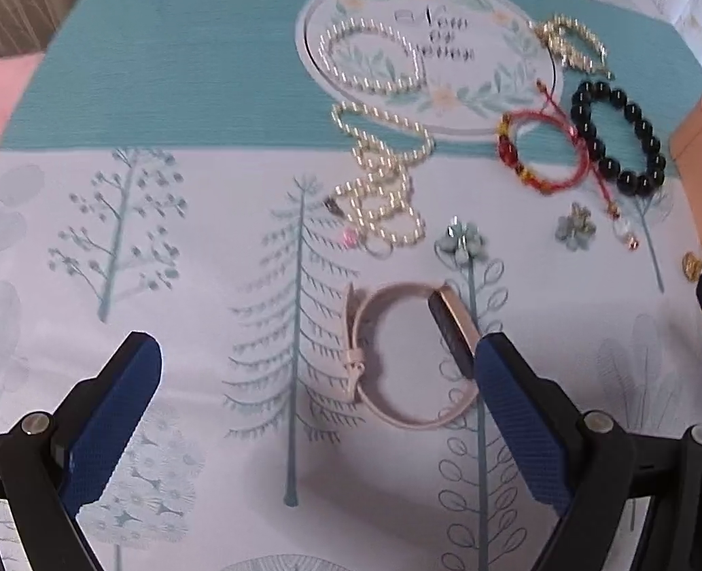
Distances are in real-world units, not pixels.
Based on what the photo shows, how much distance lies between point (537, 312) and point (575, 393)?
48mm

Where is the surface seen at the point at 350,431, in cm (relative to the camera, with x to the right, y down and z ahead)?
(0.1, 6.5, 17.8)

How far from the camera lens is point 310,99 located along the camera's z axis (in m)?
0.236

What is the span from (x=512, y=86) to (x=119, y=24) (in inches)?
12.52

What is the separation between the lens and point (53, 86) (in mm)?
234

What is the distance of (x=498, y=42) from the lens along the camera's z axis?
0.265 m

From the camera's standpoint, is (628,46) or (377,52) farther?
(628,46)

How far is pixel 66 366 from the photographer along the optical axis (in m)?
0.175

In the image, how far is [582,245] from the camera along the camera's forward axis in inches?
8.37

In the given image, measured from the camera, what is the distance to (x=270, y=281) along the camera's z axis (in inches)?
7.78

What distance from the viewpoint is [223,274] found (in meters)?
0.197

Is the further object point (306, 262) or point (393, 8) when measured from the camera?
point (393, 8)

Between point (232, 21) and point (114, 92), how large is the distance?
0.344 ft

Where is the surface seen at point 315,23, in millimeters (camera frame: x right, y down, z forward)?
(-24, -189, 261)

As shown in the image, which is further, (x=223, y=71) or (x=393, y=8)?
(x=393, y=8)

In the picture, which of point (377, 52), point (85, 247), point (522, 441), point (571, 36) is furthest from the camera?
point (571, 36)

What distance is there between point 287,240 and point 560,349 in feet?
0.491

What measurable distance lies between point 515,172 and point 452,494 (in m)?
0.173

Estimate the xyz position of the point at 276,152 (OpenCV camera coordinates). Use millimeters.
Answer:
(-41, -74, 222)

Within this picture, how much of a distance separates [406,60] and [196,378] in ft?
0.770

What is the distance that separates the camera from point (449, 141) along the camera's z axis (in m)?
0.230

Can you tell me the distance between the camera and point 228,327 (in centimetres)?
18.9

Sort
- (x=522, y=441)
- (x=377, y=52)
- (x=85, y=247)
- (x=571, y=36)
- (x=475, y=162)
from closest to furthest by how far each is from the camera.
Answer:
(x=522, y=441) < (x=85, y=247) < (x=475, y=162) < (x=377, y=52) < (x=571, y=36)
